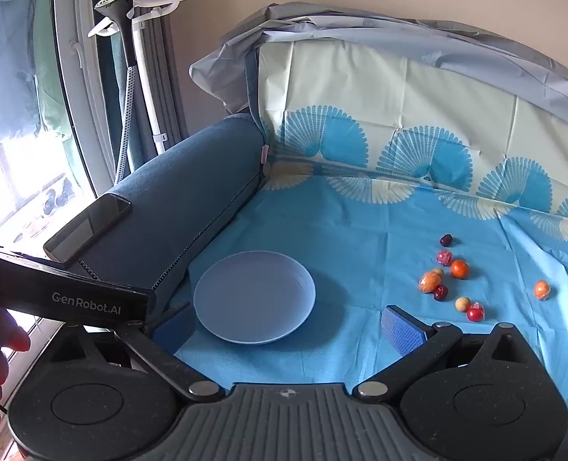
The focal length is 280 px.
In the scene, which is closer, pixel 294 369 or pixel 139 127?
pixel 294 369

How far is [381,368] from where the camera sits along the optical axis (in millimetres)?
355

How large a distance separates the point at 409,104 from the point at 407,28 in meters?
0.22

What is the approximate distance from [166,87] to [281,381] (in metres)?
1.09

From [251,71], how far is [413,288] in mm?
706

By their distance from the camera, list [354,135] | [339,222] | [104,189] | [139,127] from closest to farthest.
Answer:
[339,222], [354,135], [139,127], [104,189]

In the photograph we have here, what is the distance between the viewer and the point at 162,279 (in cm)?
45.3

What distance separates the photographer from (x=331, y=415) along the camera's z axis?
0.05 meters

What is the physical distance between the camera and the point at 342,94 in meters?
0.69

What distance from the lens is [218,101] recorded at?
1.03m

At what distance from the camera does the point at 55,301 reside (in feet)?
0.30

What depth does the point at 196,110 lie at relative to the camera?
108.5 cm

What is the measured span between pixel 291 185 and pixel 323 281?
13.99 inches

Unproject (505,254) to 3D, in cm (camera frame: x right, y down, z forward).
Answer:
(50.1, 4.9, 50.3)

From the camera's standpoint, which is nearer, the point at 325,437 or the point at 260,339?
the point at 325,437

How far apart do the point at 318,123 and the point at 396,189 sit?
0.902ft

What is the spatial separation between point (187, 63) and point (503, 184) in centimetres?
118.3

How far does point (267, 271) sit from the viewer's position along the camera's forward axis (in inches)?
20.12

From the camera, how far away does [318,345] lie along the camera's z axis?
39.7cm

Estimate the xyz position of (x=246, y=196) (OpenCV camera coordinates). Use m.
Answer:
(-0.097, -0.089, 0.740)

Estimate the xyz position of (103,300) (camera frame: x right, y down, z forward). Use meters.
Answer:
(-0.081, 0.030, 0.108)

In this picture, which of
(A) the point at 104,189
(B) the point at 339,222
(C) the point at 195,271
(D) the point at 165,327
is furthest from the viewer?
(A) the point at 104,189

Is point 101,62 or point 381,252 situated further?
point 101,62
